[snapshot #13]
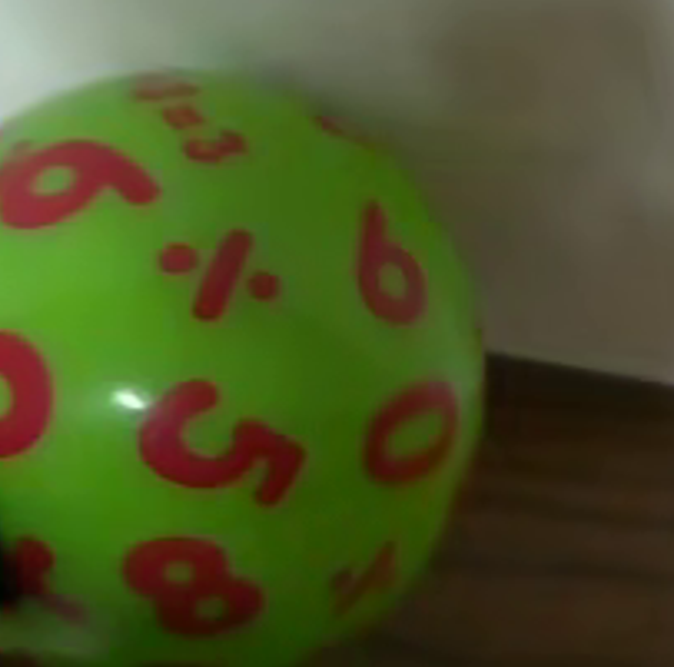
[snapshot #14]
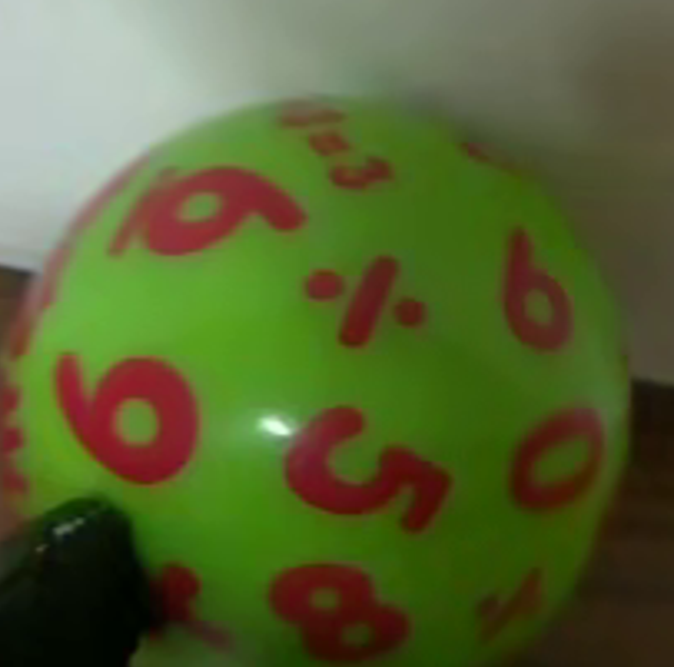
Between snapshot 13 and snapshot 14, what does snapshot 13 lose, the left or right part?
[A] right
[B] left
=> B
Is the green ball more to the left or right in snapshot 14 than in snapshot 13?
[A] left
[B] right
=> B
